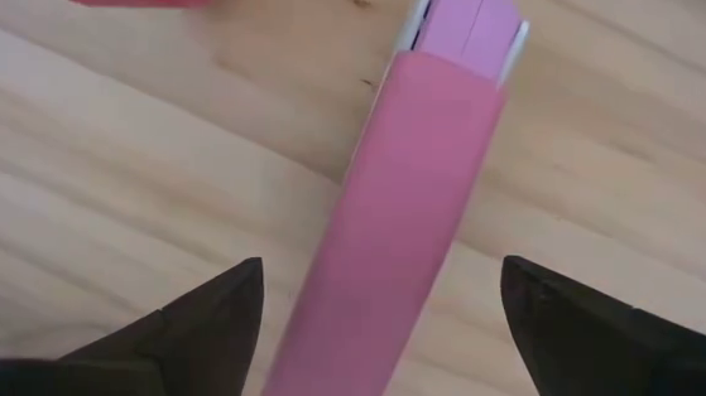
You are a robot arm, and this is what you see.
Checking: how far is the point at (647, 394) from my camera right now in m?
approx. 0.062 meters

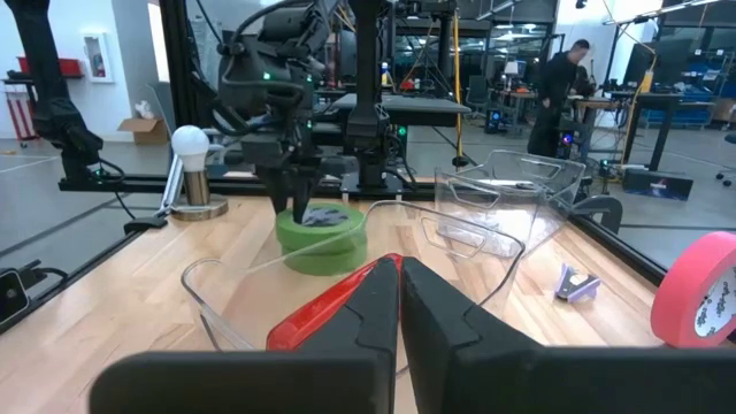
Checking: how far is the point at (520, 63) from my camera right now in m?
approx. 5.122 meters

